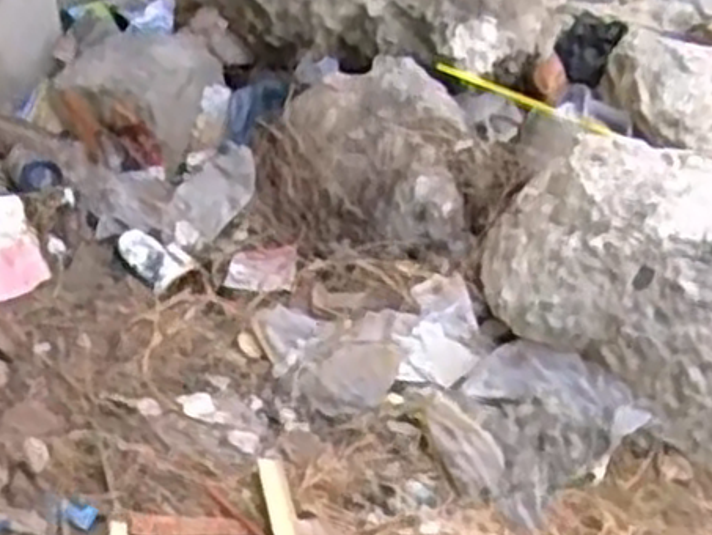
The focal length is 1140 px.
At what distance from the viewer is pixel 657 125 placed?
1288 mm

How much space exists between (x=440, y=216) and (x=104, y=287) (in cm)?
36.5

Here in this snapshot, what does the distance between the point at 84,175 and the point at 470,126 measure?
451 millimetres

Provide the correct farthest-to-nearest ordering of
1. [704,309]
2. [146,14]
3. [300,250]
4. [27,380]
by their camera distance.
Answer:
[146,14] → [300,250] → [27,380] → [704,309]

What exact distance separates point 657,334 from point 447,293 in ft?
0.82

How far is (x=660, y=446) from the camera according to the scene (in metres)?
1.06

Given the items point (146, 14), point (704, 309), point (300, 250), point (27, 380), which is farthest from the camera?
point (146, 14)

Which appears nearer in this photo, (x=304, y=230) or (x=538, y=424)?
(x=538, y=424)

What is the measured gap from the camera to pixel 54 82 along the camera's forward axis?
4.560ft

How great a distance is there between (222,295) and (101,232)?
7.13 inches

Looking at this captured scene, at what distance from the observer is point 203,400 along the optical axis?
3.576 ft

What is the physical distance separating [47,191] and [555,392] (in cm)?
63.1

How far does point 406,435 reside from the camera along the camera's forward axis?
1082 mm

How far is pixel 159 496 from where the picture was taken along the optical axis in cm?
99.8

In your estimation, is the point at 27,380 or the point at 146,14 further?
the point at 146,14

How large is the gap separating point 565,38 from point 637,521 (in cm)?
66.2

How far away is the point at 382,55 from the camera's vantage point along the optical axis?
1329mm

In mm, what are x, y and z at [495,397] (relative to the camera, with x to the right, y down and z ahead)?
(135, 125, 1090)

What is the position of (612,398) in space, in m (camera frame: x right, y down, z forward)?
(0.236, 0.121, 1.044)

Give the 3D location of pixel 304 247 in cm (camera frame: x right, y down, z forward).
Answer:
(-5.7, -2.1, 124.9)

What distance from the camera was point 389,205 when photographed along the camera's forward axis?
1219 millimetres

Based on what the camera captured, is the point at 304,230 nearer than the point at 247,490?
No

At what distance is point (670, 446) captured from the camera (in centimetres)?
106.4
